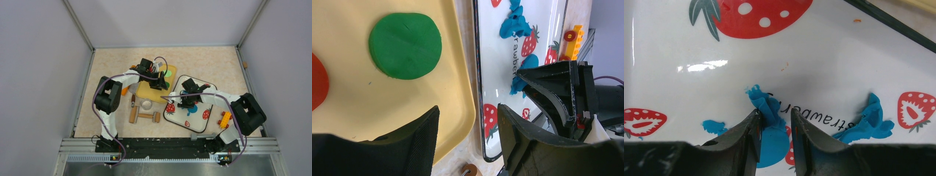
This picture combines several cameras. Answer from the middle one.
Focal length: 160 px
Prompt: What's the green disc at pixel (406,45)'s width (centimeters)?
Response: It measures about 6.4 cm.

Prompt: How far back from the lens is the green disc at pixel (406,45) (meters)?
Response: Approximately 0.136 m.

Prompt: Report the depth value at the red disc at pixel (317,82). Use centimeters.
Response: Around 10.6 cm.

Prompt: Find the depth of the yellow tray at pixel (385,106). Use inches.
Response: 5.7 in from the camera.

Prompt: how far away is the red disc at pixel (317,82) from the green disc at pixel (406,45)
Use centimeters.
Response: Straight line: 6.5 cm.

